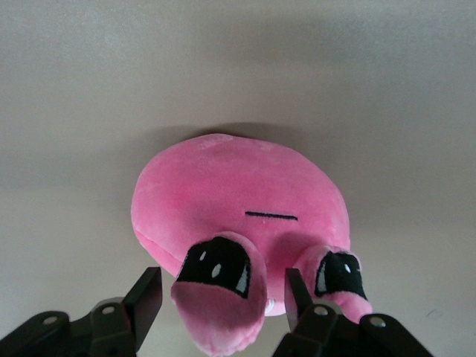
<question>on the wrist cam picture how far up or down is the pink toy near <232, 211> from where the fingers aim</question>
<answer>40 millimetres up</answer>
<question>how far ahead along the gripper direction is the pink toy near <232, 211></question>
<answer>About 28 millimetres</answer>
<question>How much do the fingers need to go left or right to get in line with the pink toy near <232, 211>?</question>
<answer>5 millimetres right</answer>
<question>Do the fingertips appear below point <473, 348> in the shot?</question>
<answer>No</answer>
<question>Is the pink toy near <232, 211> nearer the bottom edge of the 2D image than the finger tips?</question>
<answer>No</answer>
